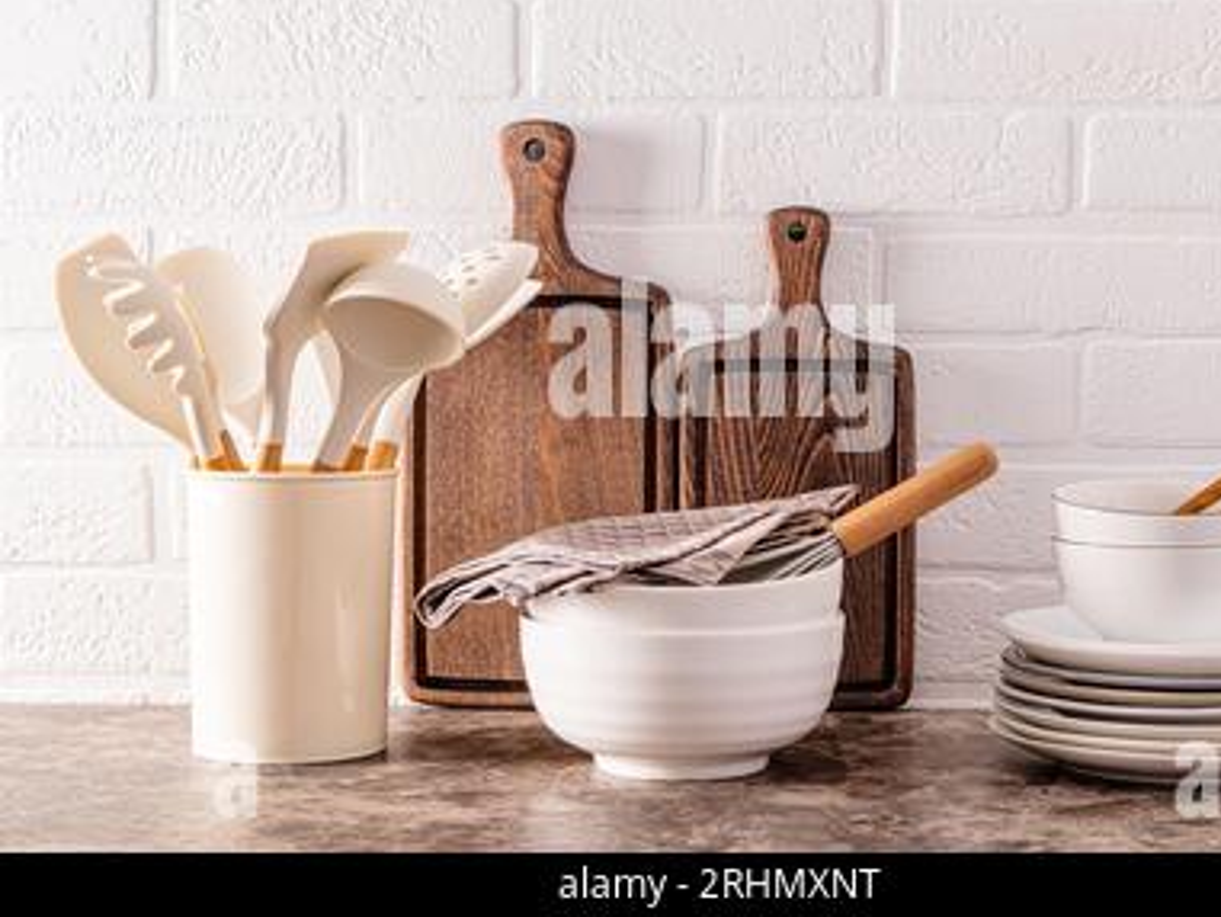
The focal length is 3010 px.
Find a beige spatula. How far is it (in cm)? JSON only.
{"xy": [306, 322], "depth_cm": 162.0}
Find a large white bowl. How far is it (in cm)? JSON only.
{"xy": [681, 694], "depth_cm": 157.4}
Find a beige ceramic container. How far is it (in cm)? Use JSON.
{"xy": [290, 614], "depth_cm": 162.7}
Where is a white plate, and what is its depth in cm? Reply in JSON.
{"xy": [1180, 729], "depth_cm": 157.1}
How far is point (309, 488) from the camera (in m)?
1.624
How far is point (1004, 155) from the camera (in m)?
1.819
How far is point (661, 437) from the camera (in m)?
1.806
